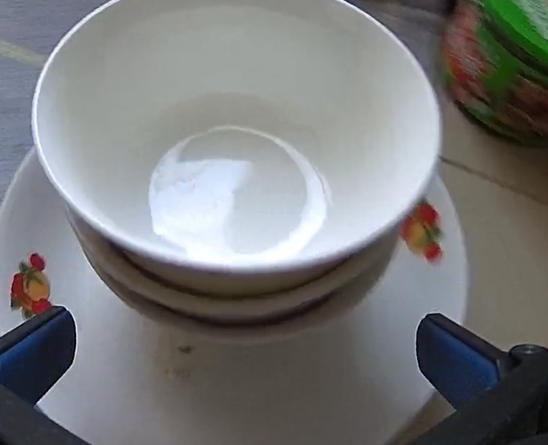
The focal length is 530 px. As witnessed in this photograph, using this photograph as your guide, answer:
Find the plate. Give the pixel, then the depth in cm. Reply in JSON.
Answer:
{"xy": [446, 296], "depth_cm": 21.3}

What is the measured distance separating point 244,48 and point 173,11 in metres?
0.025

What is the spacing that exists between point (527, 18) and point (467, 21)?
0.118 ft

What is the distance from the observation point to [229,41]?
0.158 metres

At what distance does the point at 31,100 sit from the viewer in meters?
0.264

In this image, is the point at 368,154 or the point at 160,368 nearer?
the point at 368,154

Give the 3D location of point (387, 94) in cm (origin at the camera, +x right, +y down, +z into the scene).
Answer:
(3.0, -3.3, 13.6)

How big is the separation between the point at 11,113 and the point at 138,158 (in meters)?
0.158

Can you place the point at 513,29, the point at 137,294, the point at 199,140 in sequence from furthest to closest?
the point at 513,29 → the point at 199,140 → the point at 137,294

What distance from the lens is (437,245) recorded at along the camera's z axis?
0.223 m

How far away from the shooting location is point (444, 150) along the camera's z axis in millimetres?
292

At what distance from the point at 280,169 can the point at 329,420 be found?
10.1 cm

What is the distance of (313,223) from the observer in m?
0.143

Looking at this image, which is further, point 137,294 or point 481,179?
point 481,179

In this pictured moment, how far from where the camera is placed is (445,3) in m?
0.332

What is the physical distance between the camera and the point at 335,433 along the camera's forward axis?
0.191m

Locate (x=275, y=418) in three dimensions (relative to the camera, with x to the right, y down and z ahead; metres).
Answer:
(0.001, 0.073, 0.190)

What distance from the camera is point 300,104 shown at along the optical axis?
0.509ft
